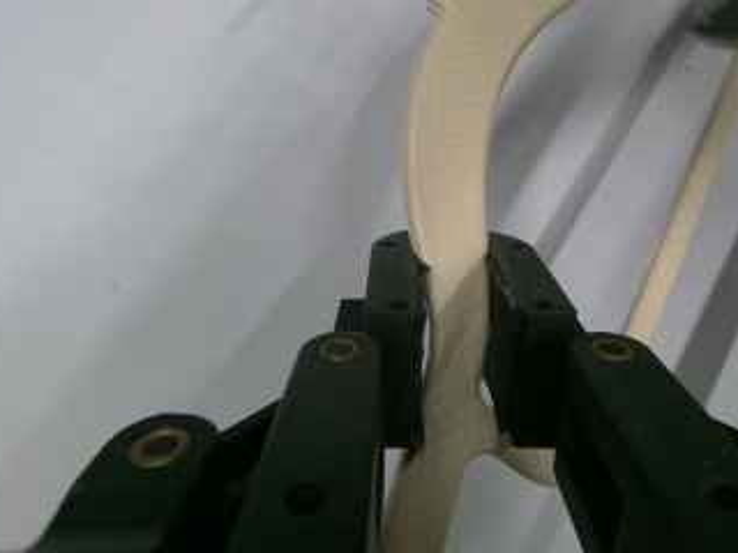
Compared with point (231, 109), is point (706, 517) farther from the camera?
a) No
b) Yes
a
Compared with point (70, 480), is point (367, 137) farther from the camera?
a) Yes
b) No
a
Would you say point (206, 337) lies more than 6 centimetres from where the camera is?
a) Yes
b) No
a
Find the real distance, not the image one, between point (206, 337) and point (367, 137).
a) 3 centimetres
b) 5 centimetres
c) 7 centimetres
c
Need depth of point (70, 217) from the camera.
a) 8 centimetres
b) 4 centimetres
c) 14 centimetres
c
